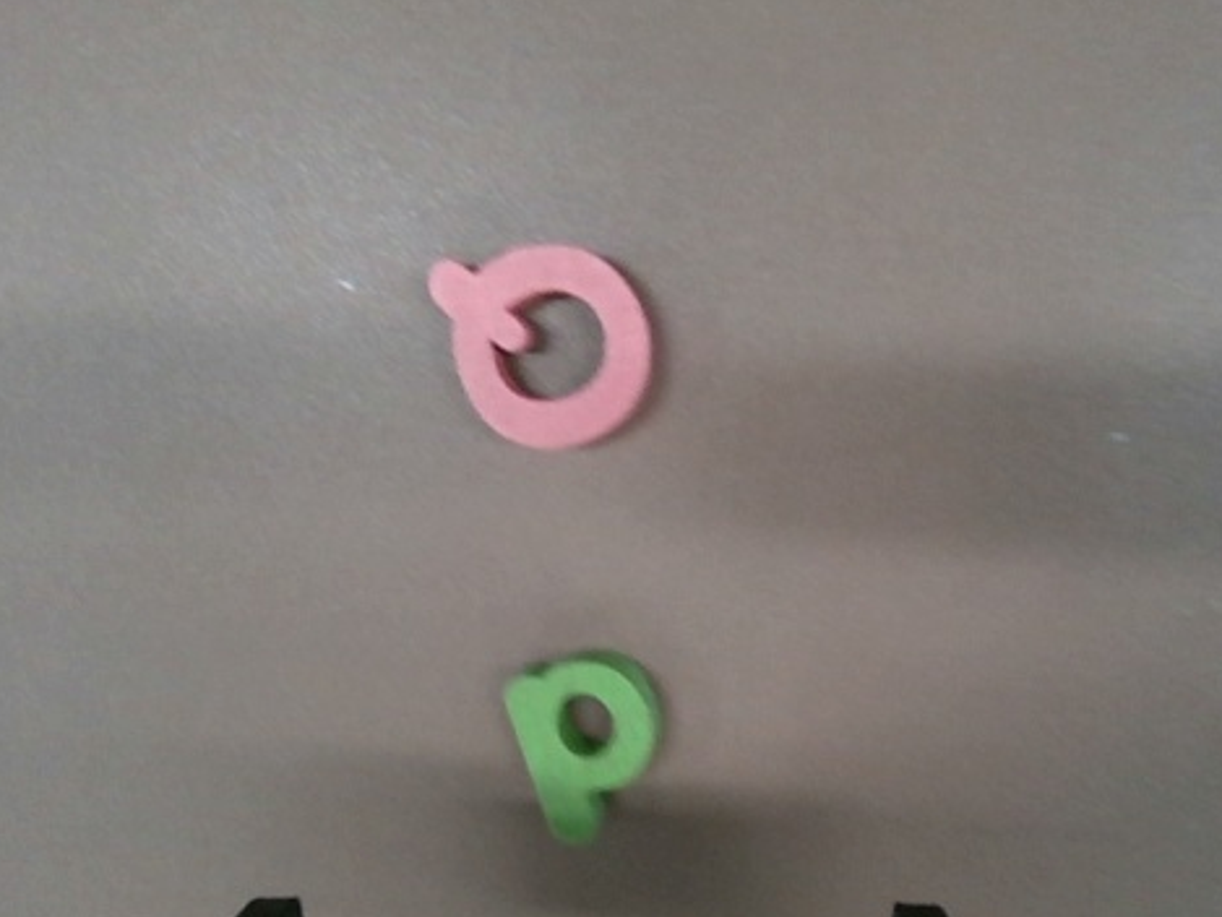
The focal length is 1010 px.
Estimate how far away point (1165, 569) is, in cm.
16.8
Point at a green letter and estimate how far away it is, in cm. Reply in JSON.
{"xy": [579, 738], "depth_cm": 18.3}
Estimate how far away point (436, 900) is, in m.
0.20
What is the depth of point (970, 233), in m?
0.16
